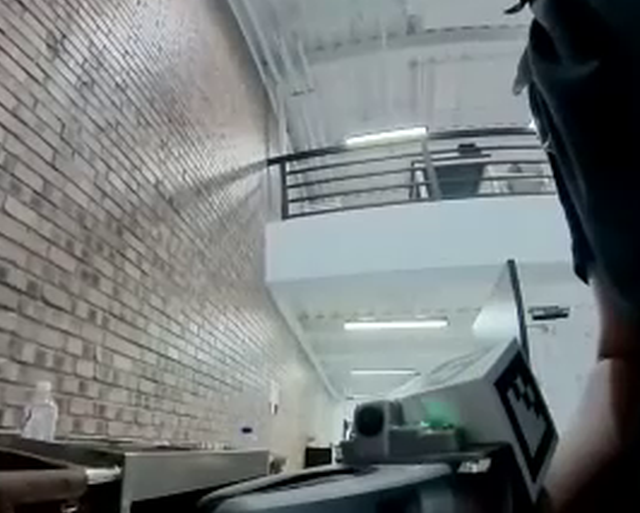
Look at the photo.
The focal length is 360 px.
Which one's further back, the spot at (282, 104) or the spot at (321, 193)?
the spot at (282, 104)
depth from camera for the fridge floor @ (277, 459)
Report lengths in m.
I can't tell, because I don't see any fridge floor.
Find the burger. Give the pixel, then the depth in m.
No burger in view, so I can't say.
Who's farther from the camera here, the spot at (287, 191) or the spot at (265, 102)?
the spot at (265, 102)
